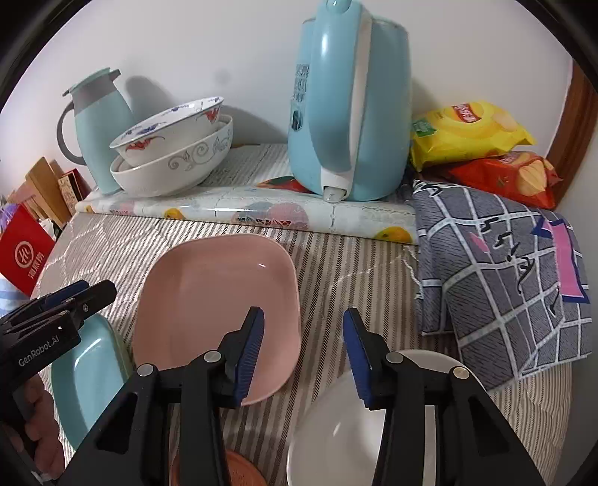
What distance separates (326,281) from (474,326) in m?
0.129

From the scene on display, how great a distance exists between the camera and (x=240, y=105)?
1.019ft

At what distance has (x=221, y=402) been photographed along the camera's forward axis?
0.205 feet

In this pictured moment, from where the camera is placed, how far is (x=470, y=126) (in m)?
0.191

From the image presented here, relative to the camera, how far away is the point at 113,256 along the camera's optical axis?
0.234 meters

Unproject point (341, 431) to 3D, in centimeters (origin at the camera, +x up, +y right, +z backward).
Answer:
(-10.7, 2.3, -10.8)

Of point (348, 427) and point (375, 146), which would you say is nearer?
point (348, 427)

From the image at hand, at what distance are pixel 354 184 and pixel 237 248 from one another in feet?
0.425

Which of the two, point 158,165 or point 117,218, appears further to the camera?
point 117,218

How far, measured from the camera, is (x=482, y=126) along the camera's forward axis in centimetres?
18.1

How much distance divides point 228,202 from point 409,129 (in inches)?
8.32

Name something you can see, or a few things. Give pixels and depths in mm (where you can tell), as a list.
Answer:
- small orange dish [239, 471]
- blue-patterned bowl [168, 127]: 193 mm
- grey checked cloth [505, 269]
- teal plate [90, 370]
- pink square plate [221, 299]: 190 mm
- floral mat [262, 209]: 221 mm

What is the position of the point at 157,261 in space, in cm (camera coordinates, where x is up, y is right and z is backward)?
(-0.6, -13.6, -18.4)

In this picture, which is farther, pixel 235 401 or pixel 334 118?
pixel 334 118

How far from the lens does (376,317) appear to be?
0.592 ft

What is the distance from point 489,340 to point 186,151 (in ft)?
1.047

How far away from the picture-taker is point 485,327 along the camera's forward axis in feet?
0.358

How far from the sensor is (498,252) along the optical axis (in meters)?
0.151
